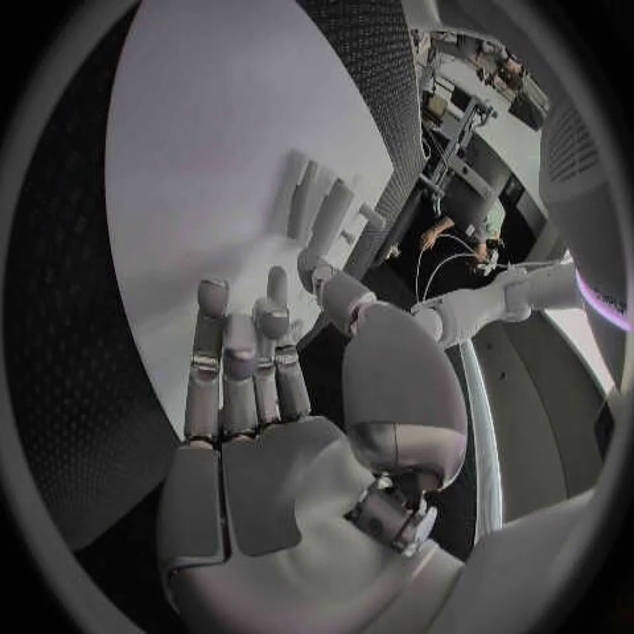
> If you measured from the camera, would the board at pixel [198, 147] or the bars at pixel [321, 208] be closer?
A) the bars B) the board
B) the board
> Pixel [221, 180] — depth?
A) 0.080 m B) 0.136 m C) 0.047 m
A) 0.080 m
> I need the actual distance from pixel [435, 161] to the bars at pixel [321, 208], not the on-screen one.
A) 0.371 m B) 1.235 m C) 2.255 m D) 0.676 m
B) 1.235 m
> Where along the depth axis is pixel [271, 229], counting from the camera?
A) 0.139 m B) 0.064 m
A) 0.139 m
> Please report the distance between the lens and pixel [320, 160].
A) 0.130 m B) 0.256 m
A) 0.130 m
> what is distance of pixel [435, 161] to the camera
A) 0.804 m B) 1.168 m C) 1.697 m
A) 0.804 m
> I'm trying to figure out if pixel [378, 200] or pixel [239, 266] is closer to the camera. Which?
A) pixel [378, 200] B) pixel [239, 266]
B) pixel [239, 266]
> Compute the depth of pixel [169, 354] in camera coordinates.
A) 0.113 m B) 0.054 m
A) 0.113 m
